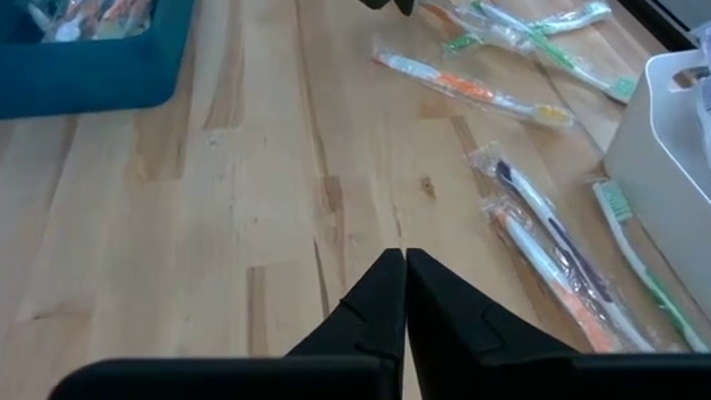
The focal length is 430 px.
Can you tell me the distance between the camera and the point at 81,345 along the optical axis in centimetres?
24.1

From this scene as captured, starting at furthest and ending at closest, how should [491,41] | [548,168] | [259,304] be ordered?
[491,41] > [548,168] > [259,304]

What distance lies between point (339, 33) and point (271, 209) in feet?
0.707

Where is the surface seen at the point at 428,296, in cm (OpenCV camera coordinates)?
(1.4, 1.8, 8.0)

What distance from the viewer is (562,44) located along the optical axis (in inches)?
15.88

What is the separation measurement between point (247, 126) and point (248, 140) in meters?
0.016

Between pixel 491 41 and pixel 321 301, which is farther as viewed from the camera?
pixel 491 41

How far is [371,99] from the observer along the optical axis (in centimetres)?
36.0

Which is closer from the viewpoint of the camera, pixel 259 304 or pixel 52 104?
pixel 259 304

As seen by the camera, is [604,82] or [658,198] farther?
[604,82]

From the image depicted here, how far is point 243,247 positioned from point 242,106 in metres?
0.137

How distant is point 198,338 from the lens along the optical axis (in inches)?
9.52

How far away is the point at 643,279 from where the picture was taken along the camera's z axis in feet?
0.825

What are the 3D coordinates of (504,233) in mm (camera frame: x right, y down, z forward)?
(98, 22, 277)

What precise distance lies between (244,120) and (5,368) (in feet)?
0.703

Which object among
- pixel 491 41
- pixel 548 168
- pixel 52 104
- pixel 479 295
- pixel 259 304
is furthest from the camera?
pixel 491 41

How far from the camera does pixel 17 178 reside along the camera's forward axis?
0.314 metres

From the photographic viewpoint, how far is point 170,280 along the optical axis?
26.4 cm

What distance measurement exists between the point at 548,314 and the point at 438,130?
0.160 metres

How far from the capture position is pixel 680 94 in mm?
283

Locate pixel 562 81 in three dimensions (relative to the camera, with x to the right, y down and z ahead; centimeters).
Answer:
(18.4, -10.6, 37.2)

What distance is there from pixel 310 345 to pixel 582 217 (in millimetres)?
274

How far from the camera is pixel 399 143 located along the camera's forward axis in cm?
33.0
